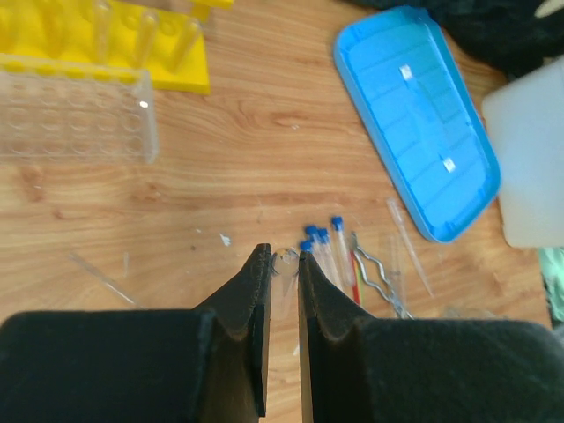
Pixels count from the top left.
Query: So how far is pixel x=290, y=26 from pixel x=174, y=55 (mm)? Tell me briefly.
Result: About 183 millimeters.
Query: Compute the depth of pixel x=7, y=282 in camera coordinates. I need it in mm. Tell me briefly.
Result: Around 255 millimeters.
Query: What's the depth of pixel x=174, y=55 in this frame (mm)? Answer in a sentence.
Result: It's 305 millimeters away.
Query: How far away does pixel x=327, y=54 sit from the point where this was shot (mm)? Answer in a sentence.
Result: It's 450 millimeters away.
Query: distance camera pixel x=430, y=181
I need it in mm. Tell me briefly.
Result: 507 millimeters.
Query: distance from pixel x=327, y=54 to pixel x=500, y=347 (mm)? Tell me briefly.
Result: ~475 millimeters
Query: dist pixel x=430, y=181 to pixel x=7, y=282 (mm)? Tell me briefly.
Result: Straight line: 501 millimeters.
